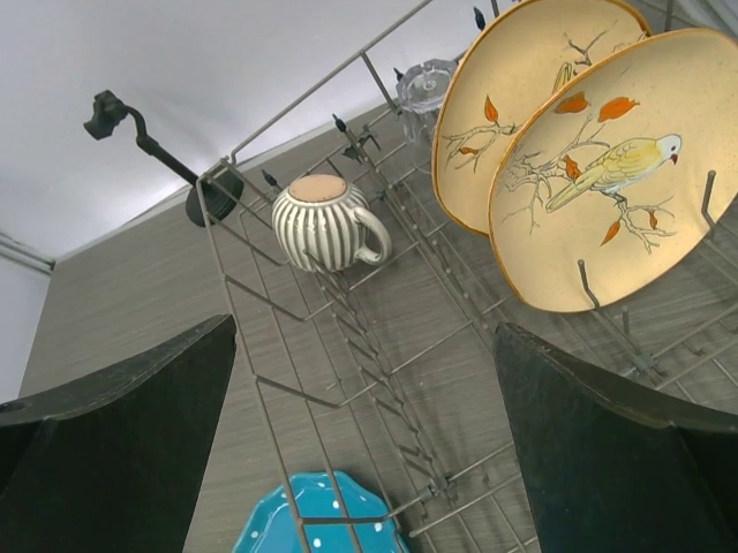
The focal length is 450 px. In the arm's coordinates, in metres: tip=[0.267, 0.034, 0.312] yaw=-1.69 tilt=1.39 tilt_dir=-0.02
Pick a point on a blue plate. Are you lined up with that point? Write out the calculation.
Blue plate: pixel (270, 532)
Going straight down, the gripper lands at: (529, 444)
Error right in the image ≈ -0.258 m
Error up in the image ≈ -0.071 m
Image right, in the arm's axes = (cos(yaw), sin(yaw)) = (cos(-1.69), sin(-1.69)) = (-0.119, -0.993)
Image up, in the arm's axes = (-sin(yaw), cos(yaw)) = (0.993, -0.119)
Move = error right × image right + error up × image up = -0.258 × (-0.119, -0.993) + (-0.071) × (0.993, -0.119) = (-0.040, 0.265) m
Target = tip + move = (0.267, 0.034) + (-0.040, 0.265) = (0.227, 0.299) m
Length of the move = √((-0.040)² + 0.265²) = 0.268 m
Lined up (within 0.02 m)? 0.268 ≥ 0.02, so no
